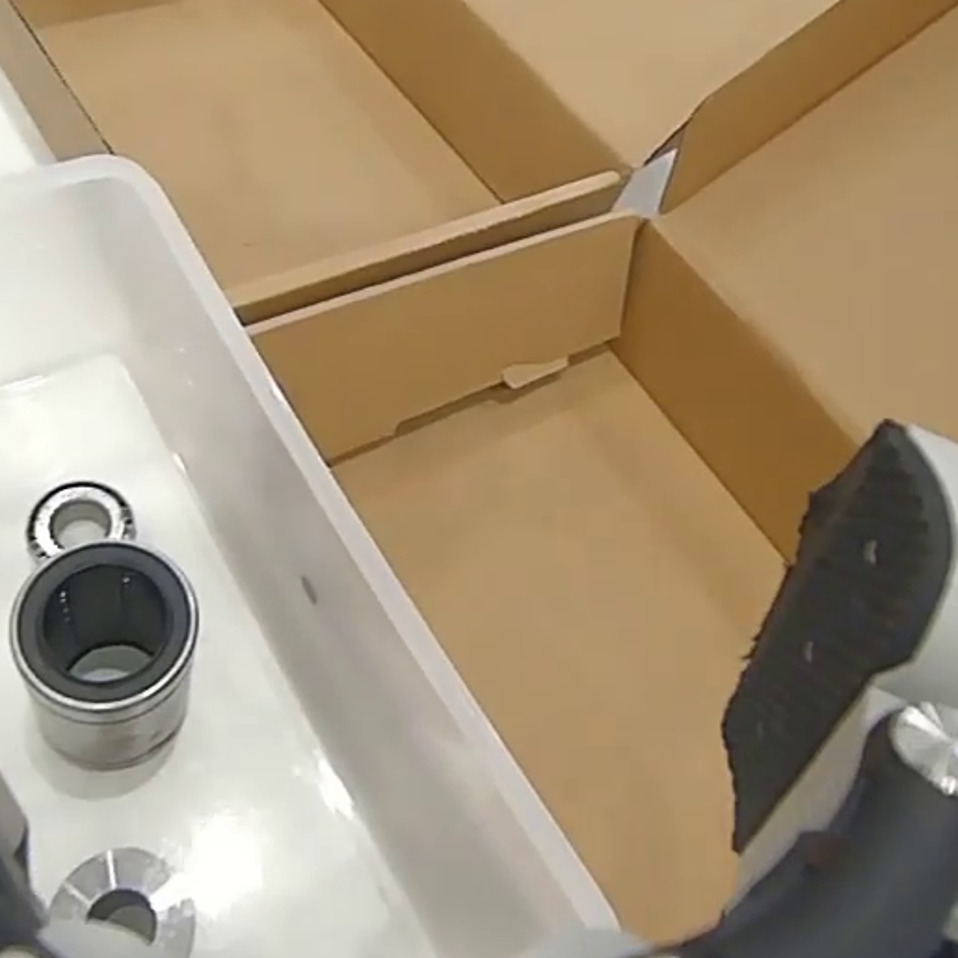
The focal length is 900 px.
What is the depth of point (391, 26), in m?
0.51
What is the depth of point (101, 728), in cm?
25.4
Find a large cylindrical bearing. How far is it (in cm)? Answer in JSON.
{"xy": [105, 622], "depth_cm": 27.8}
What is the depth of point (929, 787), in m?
0.07
